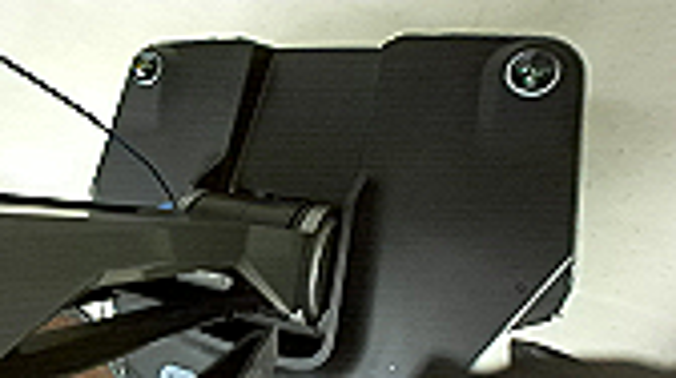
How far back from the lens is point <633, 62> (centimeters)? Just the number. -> 61.3
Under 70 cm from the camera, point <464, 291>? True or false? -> true
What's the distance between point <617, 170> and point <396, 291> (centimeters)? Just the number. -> 47.7
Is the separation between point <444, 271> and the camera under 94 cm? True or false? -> true
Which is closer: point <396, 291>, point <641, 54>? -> point <396, 291>
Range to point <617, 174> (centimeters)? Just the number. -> 59.8
